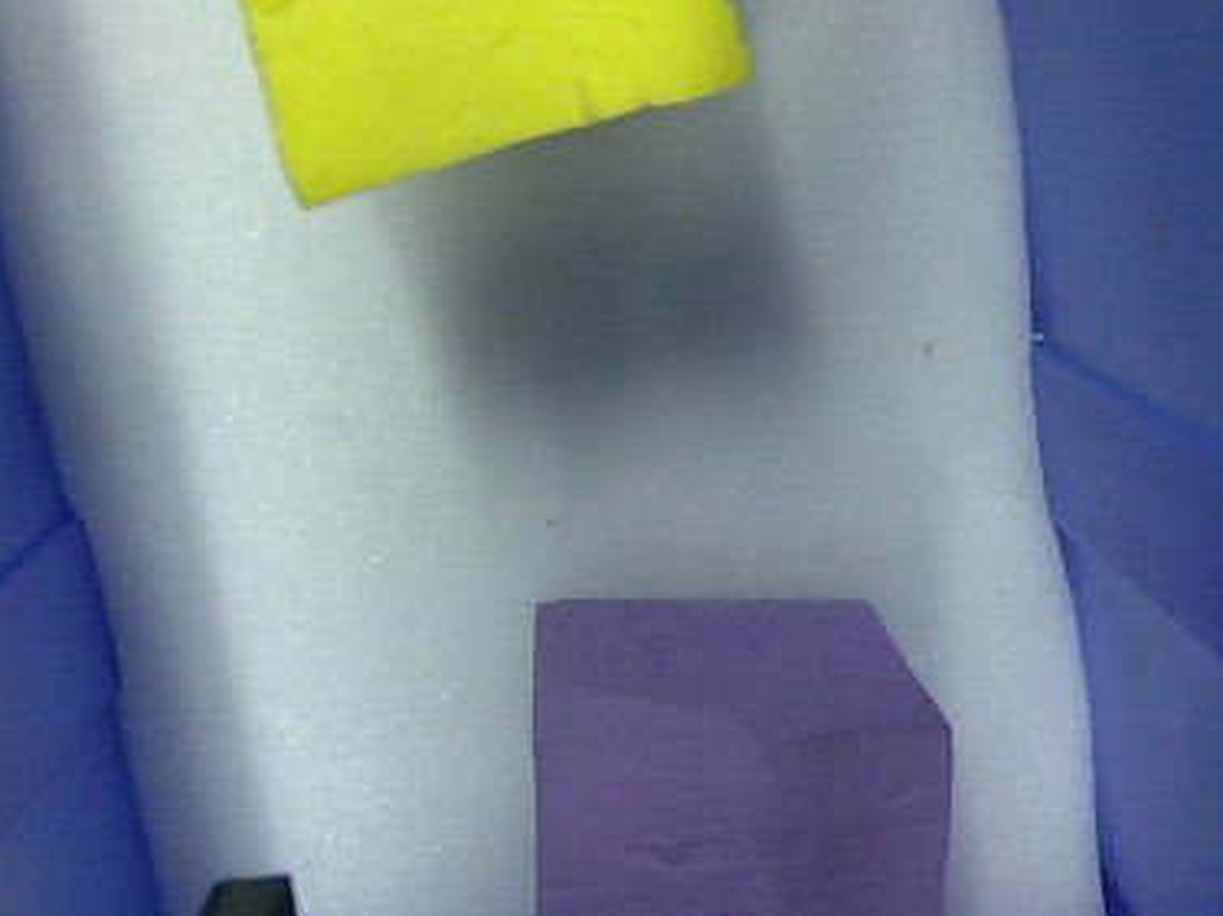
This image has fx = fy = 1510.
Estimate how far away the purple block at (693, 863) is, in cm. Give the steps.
Real span ≈ 6.0 cm
Endpoints: (537, 863), (946, 863)
Apparent span = 946 − 537 = 409 px
Depth = focal length × real span ÷ apparent span = 1510 × 6.0 ÷ 409 = 22.2 cm
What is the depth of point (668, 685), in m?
0.23
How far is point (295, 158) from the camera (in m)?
0.19
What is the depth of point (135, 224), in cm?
24.7
